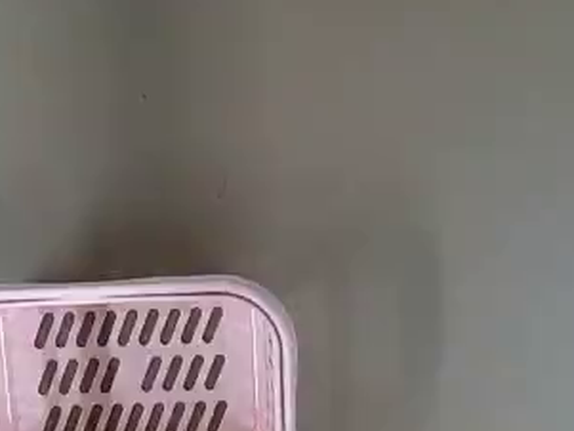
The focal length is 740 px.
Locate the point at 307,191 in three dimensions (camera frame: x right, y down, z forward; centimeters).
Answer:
(1.7, -1.8, 61.6)

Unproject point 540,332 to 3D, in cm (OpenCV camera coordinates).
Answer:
(21.3, 10.0, 62.3)

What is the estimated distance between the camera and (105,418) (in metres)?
0.622

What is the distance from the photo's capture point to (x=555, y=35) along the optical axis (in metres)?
0.612

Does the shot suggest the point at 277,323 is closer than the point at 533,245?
Yes

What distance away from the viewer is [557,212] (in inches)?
24.36

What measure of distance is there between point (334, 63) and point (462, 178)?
0.140m

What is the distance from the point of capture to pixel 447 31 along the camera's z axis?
611mm

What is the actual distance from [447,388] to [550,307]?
10.9cm

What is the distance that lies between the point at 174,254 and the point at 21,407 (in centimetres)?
19.1

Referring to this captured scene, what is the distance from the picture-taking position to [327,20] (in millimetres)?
610

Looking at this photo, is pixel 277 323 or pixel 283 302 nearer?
pixel 277 323

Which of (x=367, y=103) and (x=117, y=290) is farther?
(x=367, y=103)

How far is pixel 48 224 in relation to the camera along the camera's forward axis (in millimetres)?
616

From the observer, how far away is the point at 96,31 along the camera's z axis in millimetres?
608

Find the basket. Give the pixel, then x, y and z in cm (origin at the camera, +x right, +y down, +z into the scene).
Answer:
(88, 418), at (-17.3, 17.7, 62.2)

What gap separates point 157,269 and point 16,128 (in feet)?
0.541

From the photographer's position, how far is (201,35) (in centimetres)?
60.9
